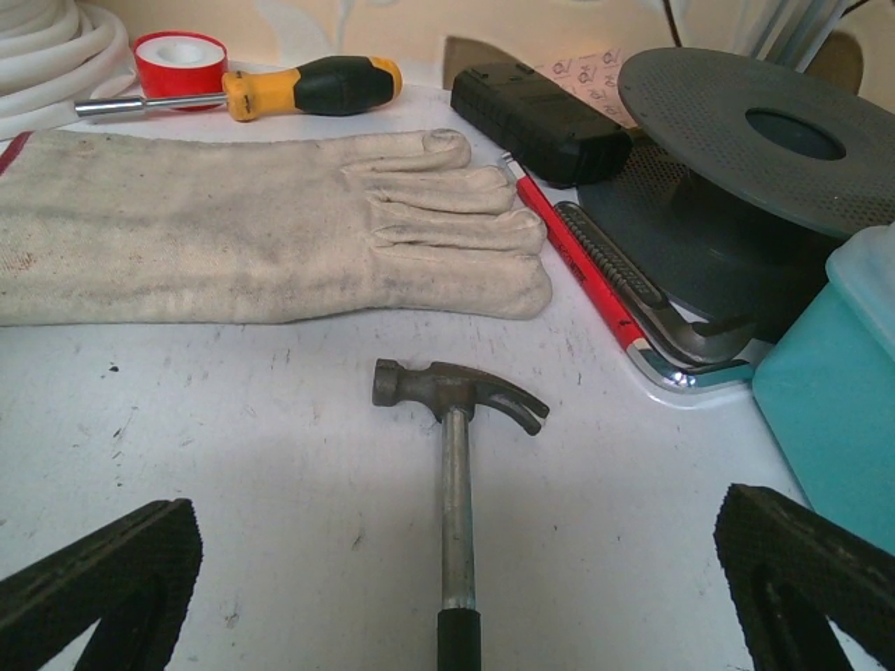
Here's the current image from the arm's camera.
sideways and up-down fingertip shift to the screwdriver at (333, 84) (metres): left: 0.072, up: 0.060
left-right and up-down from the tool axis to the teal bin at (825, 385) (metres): right: 0.138, down: 0.034
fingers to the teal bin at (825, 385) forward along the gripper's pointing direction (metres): 0.101
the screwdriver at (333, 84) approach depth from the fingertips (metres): 0.283
